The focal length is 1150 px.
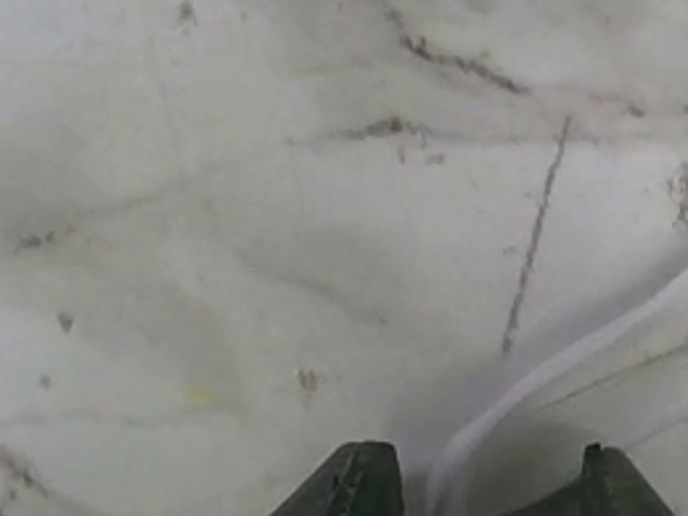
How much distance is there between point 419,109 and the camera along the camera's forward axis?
0.15 m

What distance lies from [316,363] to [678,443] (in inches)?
1.98

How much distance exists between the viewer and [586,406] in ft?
0.49

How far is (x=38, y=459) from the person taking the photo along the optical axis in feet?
0.57

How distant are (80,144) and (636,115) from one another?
0.08m

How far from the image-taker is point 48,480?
174mm

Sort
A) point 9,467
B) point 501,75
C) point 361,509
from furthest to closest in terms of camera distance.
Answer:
1. point 9,467
2. point 501,75
3. point 361,509

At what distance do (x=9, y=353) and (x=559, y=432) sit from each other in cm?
8.0

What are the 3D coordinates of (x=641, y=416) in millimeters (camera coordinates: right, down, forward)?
(39, 21, 147)

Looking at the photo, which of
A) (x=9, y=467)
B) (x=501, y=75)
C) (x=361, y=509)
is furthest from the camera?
(x=9, y=467)

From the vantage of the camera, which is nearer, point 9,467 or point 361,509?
point 361,509

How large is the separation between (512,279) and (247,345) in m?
0.04

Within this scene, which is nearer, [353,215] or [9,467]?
[353,215]

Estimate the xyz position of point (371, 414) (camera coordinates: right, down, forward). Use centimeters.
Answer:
(0.4, 2.1, 15.8)

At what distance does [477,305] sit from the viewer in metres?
0.15

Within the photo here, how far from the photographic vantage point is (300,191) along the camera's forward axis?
15.7 centimetres

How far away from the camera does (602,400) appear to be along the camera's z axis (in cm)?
14.8

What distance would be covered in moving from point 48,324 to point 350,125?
0.05 m

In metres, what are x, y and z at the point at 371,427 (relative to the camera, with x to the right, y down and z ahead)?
(0.004, 0.023, 0.158)

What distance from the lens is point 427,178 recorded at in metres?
0.15

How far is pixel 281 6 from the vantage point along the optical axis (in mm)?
155

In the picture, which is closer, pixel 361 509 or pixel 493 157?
pixel 361 509
